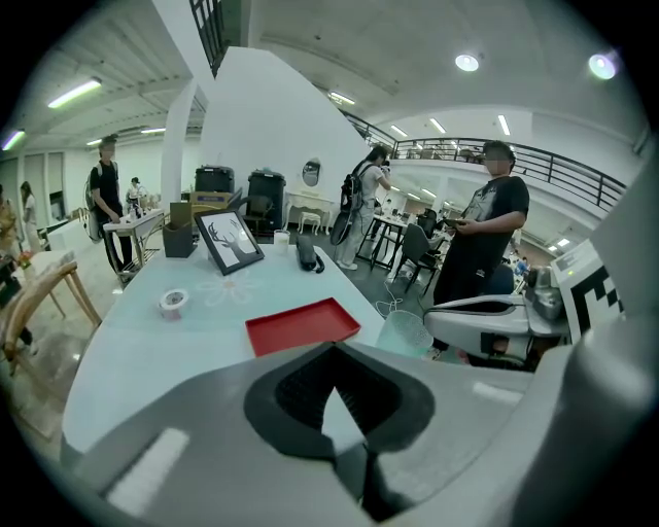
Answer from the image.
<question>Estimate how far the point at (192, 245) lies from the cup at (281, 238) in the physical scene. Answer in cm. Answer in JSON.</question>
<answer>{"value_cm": 30.1}</answer>
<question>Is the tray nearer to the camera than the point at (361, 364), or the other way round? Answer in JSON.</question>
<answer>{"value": "point at (361, 364)"}</answer>
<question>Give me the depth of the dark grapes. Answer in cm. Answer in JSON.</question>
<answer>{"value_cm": null}</answer>
